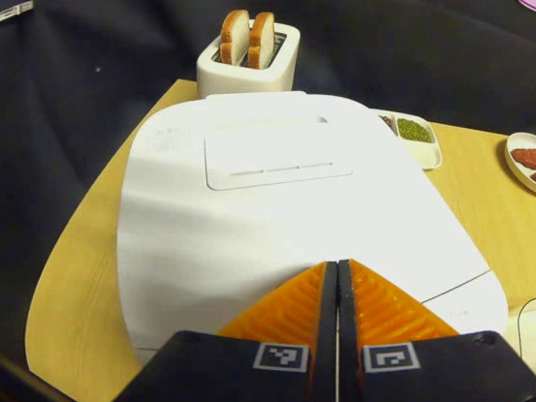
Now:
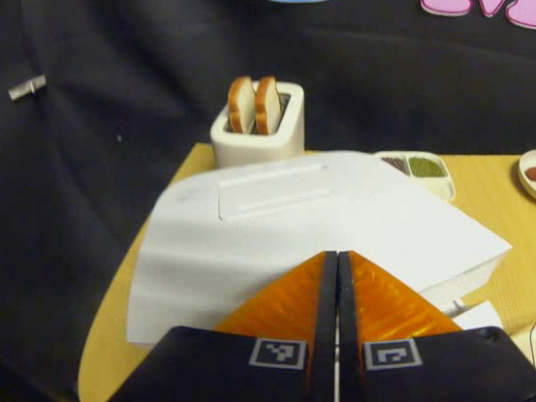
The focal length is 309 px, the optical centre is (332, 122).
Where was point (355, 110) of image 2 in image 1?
[349, 64]
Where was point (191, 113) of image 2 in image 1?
[177, 47]
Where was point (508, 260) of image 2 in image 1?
[489, 236]
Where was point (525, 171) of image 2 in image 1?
[511, 152]
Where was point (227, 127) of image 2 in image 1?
[216, 57]
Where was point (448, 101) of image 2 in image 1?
[443, 70]
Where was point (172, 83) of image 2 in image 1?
[163, 18]
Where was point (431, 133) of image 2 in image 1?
[423, 98]
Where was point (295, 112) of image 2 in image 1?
[289, 52]
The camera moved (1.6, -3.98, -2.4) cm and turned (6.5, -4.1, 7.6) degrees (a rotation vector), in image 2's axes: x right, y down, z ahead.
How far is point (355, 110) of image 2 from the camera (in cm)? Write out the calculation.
Same point in image 1: (349, 64)
Lens distortion: too large to triangulate
Estimated depth ≈ 69.0 cm
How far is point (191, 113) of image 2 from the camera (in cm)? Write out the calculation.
Same point in image 1: (177, 47)
Lens distortion: too large to triangulate
Estimated depth ≈ 66.8 cm
